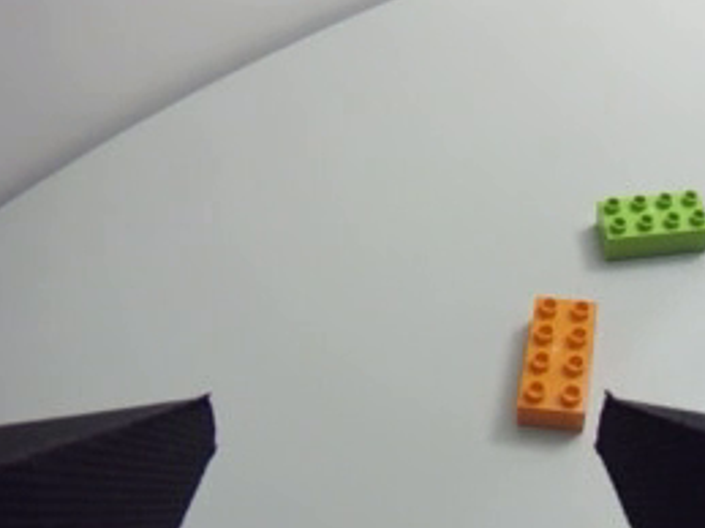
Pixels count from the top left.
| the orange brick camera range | 0.270 m |
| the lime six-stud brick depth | 0.309 m |
